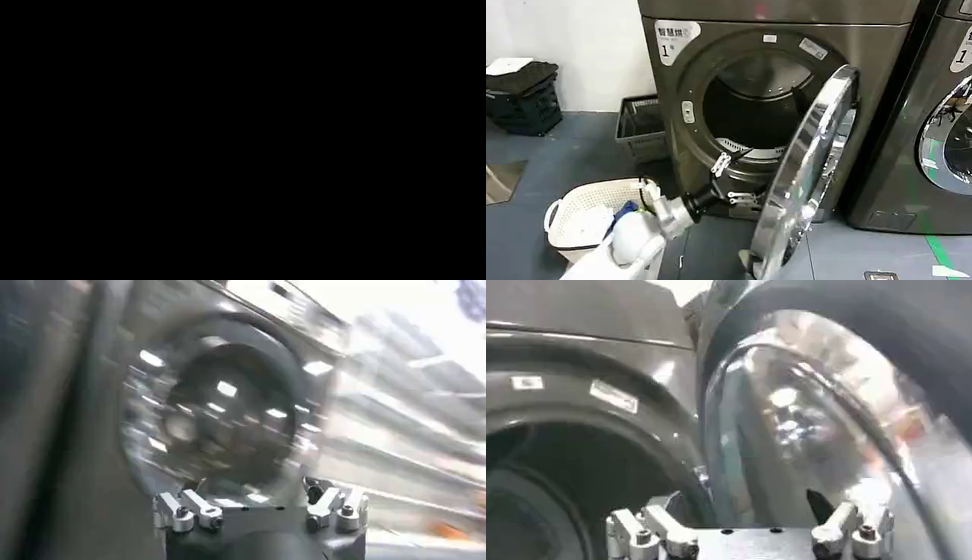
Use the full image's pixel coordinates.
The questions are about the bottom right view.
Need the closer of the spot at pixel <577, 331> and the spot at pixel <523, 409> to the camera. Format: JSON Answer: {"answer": "spot at pixel <523, 409>"}
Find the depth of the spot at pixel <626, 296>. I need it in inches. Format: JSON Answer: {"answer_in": 22.9}
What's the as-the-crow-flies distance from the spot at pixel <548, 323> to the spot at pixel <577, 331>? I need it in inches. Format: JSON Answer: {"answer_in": 1.5}
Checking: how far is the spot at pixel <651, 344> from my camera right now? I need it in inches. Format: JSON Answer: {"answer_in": 22.9}
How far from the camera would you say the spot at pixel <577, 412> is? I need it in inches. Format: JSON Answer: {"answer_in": 16.7}
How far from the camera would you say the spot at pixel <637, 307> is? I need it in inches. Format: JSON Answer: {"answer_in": 23.3}
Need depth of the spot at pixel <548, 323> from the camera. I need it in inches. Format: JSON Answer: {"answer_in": 17.7}
